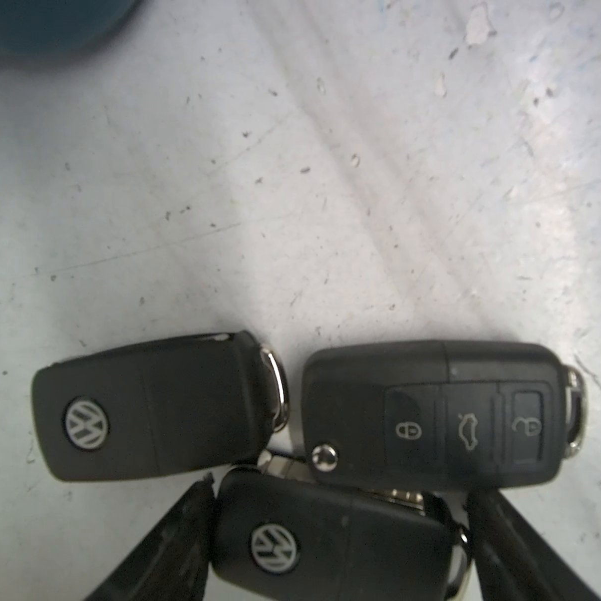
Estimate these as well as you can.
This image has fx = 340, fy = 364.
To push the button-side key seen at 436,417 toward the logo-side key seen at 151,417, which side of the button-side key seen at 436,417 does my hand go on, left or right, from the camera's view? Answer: right
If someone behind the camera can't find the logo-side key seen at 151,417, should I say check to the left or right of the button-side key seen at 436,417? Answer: left
